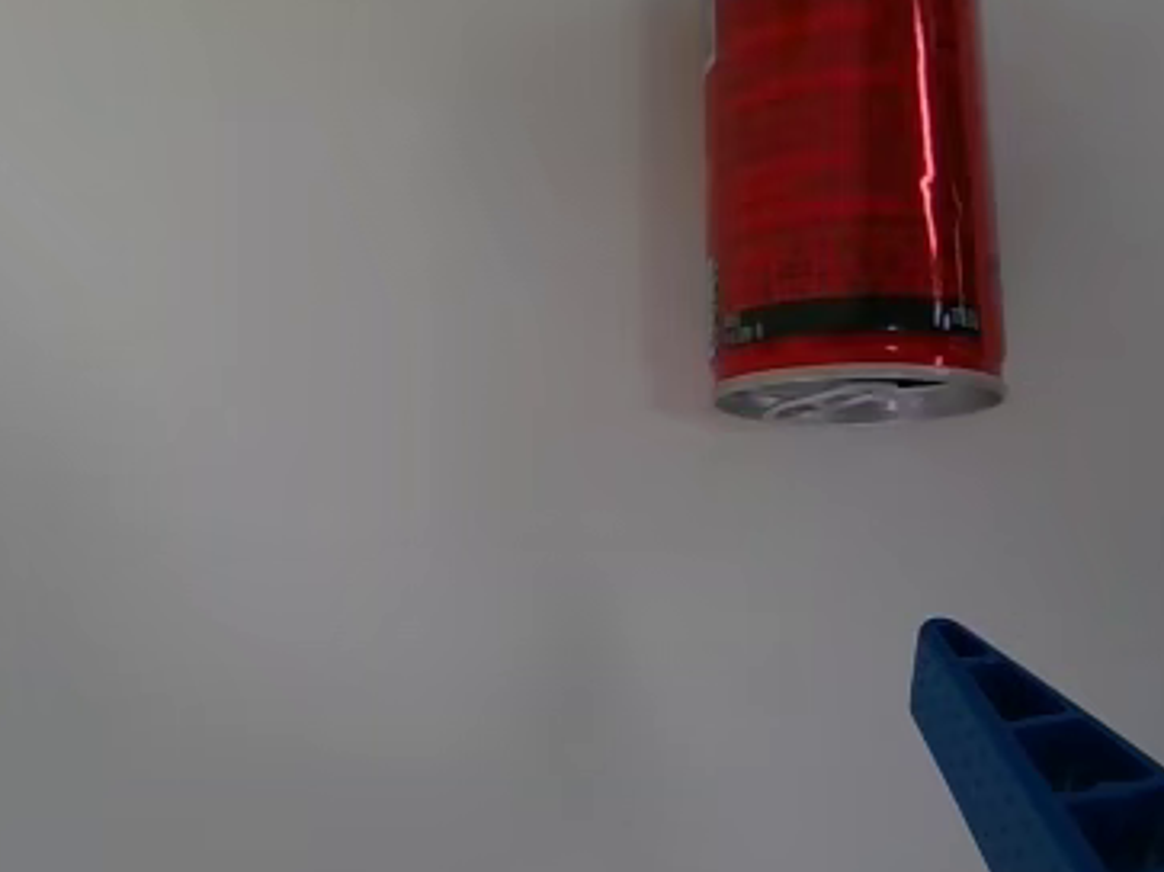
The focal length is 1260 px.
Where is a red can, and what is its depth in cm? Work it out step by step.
Position in the image: (848, 165)
Edges: (707, 132), (983, 121)
Size in the image = √((983 − 707)² + (132 − 121)²) = 276 px
True size ≈ 4.9 cm
Depth = focal length × true size ÷ size in the image = 1260 × 4.9 ÷ 276 = 22.4 cm
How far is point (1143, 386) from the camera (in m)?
0.250
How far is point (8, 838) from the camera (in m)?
0.246
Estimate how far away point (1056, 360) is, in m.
0.253
